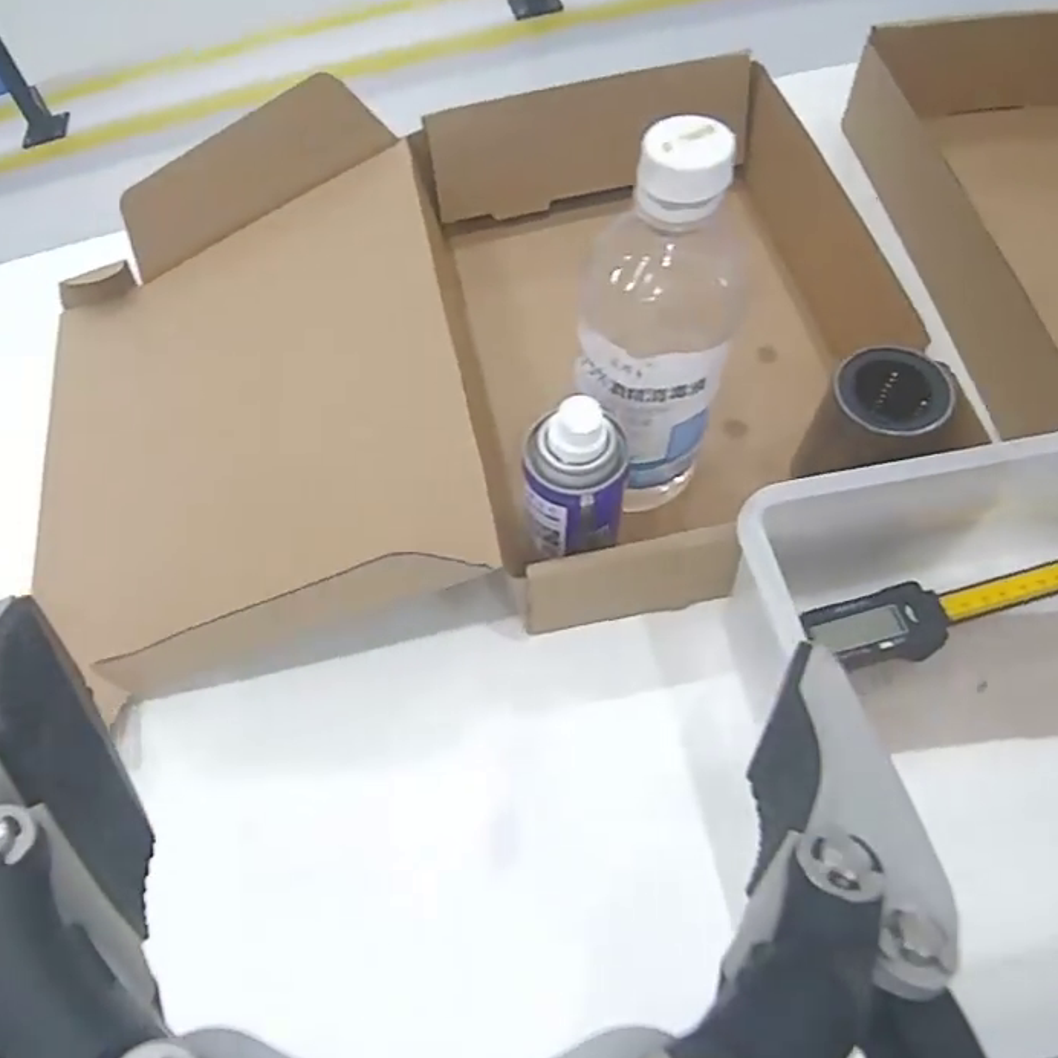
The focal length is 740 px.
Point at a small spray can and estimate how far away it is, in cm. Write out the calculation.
Location: (577, 450)
Endpoints: (523, 476), (626, 476)
Size in the image = 626 - 523 = 103 px
Real size: about 4.1 cm
Depth = focal length * real size / size in the image = 740 * 4.1 / 103 = 29.5 cm
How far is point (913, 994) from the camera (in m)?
0.079
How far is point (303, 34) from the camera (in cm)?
208.6
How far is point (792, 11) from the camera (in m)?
1.838
